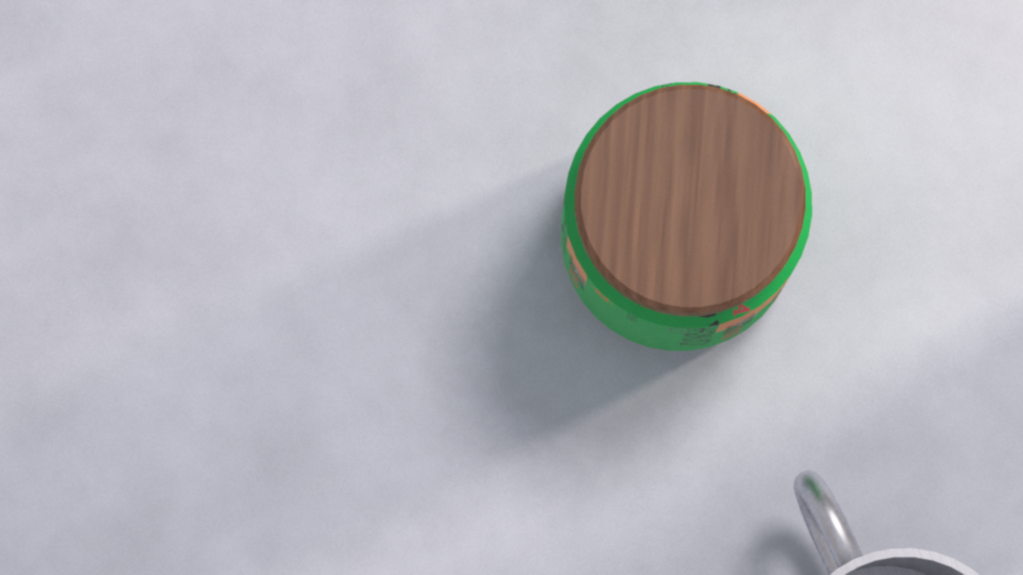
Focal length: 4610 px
range to point (49, 446) ... 6 ft
depth reading for the jar at (684, 216) ... 5 ft
depth of the mug at (845, 544) ... 5 ft
